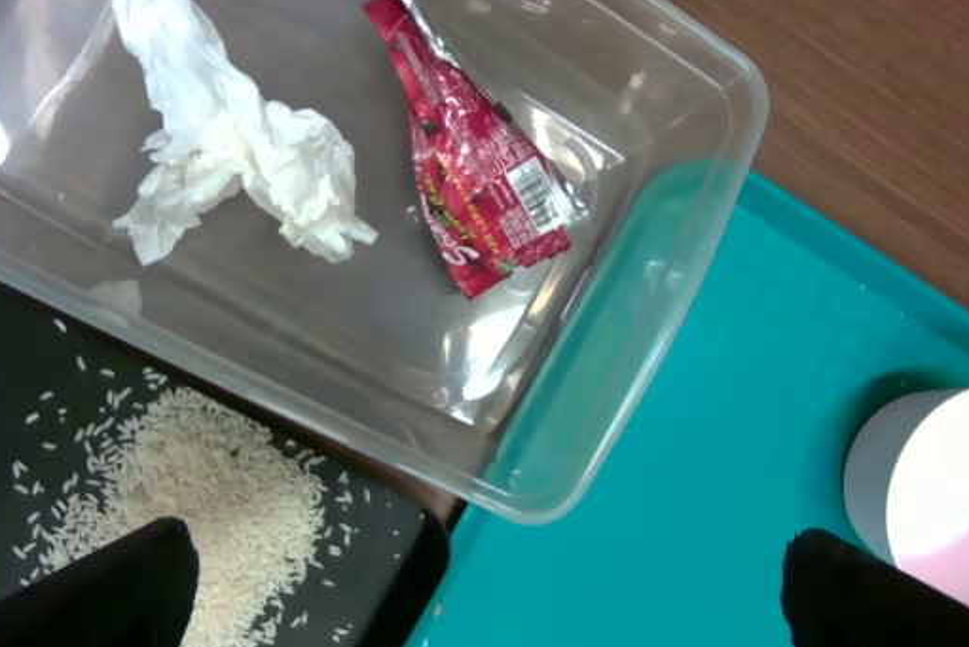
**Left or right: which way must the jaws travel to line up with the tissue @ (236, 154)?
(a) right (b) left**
b

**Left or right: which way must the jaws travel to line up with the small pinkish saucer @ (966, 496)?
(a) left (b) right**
b

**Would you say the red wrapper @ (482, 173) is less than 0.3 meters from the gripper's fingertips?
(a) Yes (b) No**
a

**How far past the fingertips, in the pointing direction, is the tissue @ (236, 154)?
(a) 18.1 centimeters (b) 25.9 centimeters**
a

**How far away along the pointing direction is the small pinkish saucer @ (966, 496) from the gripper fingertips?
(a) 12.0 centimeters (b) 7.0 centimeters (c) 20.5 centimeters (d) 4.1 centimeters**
c

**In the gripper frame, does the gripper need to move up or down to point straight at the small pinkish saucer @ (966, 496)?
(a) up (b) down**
b

